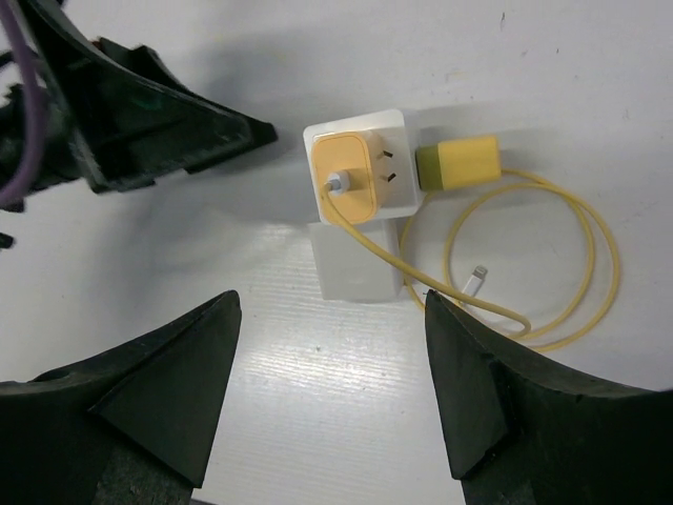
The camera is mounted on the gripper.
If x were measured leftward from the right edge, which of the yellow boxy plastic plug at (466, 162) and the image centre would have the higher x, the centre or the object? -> the centre
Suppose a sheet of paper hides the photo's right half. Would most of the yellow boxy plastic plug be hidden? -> yes
